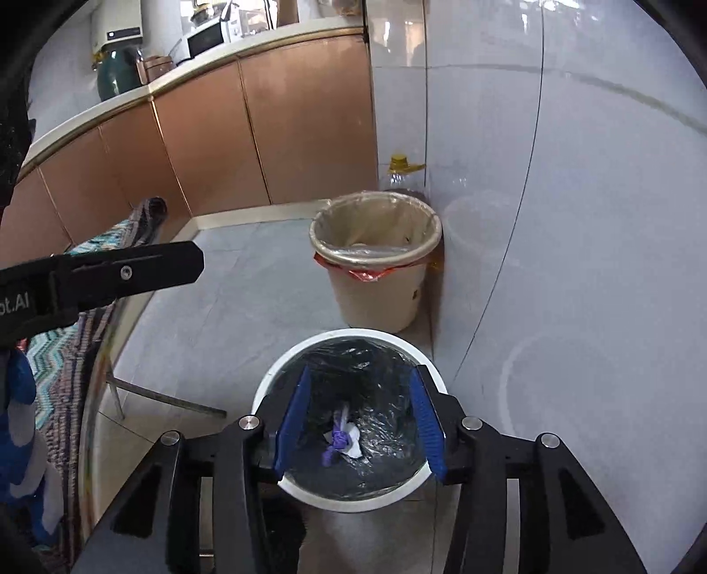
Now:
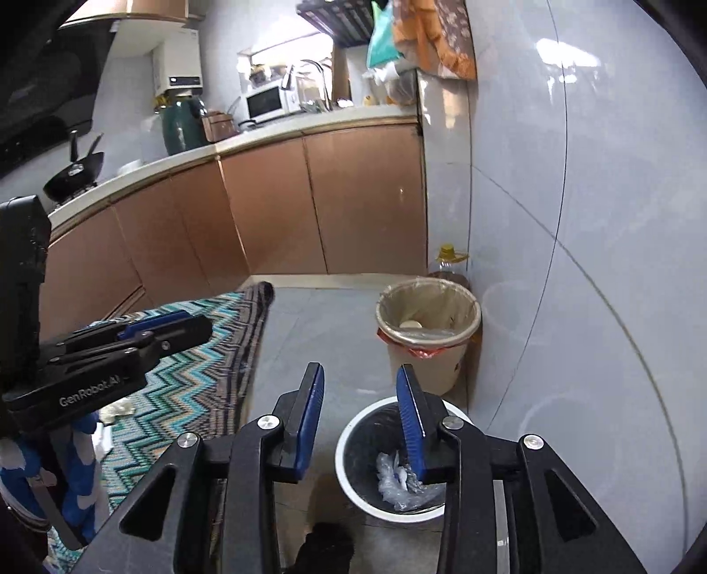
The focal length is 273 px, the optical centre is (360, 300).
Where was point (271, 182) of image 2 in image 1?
[206, 114]
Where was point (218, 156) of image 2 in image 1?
[151, 96]
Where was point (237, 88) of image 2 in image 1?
[179, 32]
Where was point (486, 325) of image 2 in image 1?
[449, 242]
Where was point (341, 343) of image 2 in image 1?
[285, 278]
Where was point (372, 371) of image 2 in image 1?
[319, 306]
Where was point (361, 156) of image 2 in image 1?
[301, 72]
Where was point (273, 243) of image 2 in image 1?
[212, 179]
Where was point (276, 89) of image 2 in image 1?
[219, 24]
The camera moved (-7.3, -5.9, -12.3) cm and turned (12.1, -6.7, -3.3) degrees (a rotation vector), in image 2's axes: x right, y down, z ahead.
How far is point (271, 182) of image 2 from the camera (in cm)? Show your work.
Match in image 1: (206, 114)
Lens distortion: too large to triangulate
Estimated depth ≈ 105.9 cm
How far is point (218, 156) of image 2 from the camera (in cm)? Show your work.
Match in image 1: (151, 96)
Lens distortion: too large to triangulate
Estimated depth ≈ 101.2 cm
